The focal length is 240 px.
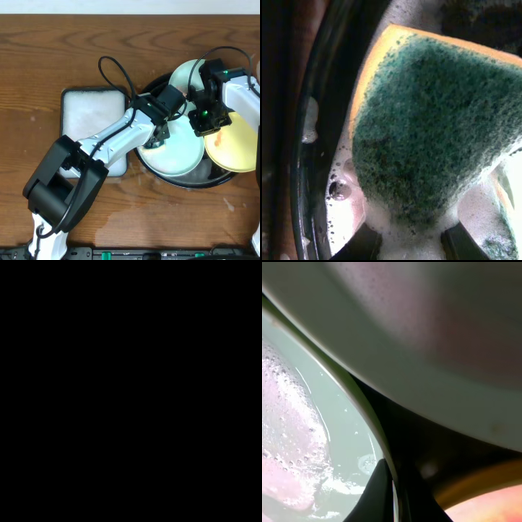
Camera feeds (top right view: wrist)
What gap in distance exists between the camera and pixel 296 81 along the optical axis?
9.2 cm

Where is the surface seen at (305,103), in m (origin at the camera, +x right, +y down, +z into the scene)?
(-0.033, -0.010, 0.093)

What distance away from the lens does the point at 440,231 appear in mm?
68

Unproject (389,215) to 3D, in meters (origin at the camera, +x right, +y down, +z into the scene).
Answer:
(0.000, 0.027, 0.074)

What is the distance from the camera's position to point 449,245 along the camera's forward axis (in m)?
0.06

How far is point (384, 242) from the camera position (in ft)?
0.20

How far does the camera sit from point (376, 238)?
0.06 metres

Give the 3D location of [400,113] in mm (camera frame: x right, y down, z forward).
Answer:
(3, -5, 70)

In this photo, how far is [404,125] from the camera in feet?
0.23

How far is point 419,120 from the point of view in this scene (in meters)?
0.07

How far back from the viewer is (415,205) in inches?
2.88

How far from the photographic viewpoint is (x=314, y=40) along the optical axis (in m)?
0.09
